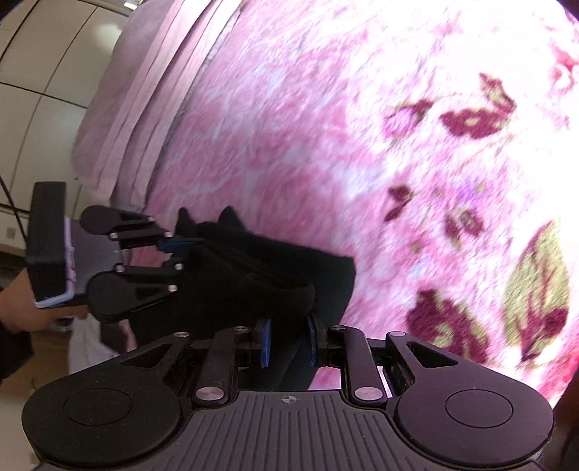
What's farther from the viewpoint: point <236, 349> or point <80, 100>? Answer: point <80, 100>
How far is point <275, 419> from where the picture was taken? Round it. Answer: 0.05 metres
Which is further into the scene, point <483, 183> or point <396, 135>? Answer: point <396, 135>
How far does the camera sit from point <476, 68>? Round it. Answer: 0.12 metres
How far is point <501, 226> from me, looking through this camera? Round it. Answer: 0.11 metres
